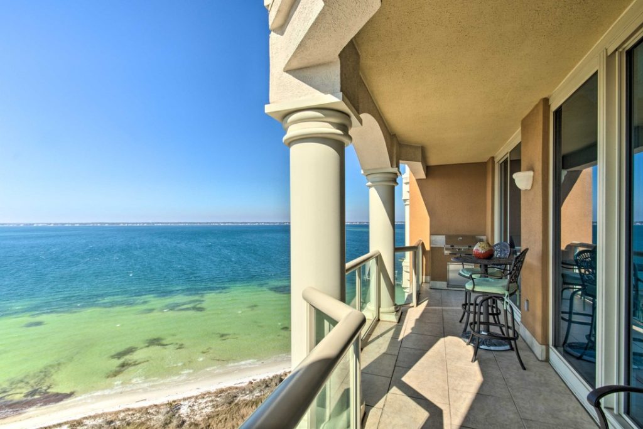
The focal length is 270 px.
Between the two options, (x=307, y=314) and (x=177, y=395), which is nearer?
(x=307, y=314)

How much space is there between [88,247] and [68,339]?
44.0 m

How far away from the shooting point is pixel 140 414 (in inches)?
215

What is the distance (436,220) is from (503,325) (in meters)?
3.74

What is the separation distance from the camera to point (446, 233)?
6371mm

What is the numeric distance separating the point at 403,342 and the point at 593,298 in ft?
6.26

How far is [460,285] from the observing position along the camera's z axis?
5891mm

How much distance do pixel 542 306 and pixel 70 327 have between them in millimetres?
23803

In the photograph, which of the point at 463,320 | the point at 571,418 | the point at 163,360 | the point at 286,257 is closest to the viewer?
the point at 571,418

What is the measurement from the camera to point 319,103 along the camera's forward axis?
1579 millimetres

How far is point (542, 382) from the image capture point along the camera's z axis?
8.00 ft

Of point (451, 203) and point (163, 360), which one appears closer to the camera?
point (451, 203)

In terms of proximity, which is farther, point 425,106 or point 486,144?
point 486,144

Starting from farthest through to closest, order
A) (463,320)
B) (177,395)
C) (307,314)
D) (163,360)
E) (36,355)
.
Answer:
(36,355) → (163,360) → (177,395) → (463,320) → (307,314)

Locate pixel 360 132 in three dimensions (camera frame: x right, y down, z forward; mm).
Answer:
(433, -921, 3062)

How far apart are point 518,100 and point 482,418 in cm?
299

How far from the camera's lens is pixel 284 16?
1577 millimetres

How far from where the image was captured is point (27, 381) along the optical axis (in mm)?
10156

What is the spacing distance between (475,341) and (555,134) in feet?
8.00

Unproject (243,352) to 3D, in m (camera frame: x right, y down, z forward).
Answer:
(-2.85, 5.04, 9.98)

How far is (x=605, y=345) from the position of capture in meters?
1.82

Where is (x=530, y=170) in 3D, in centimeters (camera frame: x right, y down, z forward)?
(238, -50, 311)

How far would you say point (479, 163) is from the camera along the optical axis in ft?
20.1
